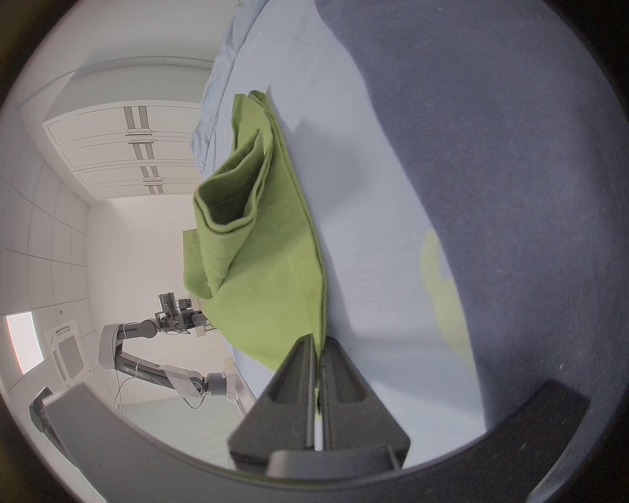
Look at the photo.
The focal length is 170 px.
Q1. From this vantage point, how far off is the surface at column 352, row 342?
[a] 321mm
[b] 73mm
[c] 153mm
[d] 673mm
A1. b

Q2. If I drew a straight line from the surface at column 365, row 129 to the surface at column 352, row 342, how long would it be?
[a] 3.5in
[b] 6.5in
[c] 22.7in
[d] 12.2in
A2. a

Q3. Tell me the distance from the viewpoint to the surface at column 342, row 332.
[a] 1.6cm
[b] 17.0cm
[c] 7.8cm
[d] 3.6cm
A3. c

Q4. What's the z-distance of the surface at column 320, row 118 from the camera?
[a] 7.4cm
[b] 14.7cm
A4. a

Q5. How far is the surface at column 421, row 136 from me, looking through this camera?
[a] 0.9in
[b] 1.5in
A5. b

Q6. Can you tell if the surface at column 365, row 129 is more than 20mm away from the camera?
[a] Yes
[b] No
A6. a

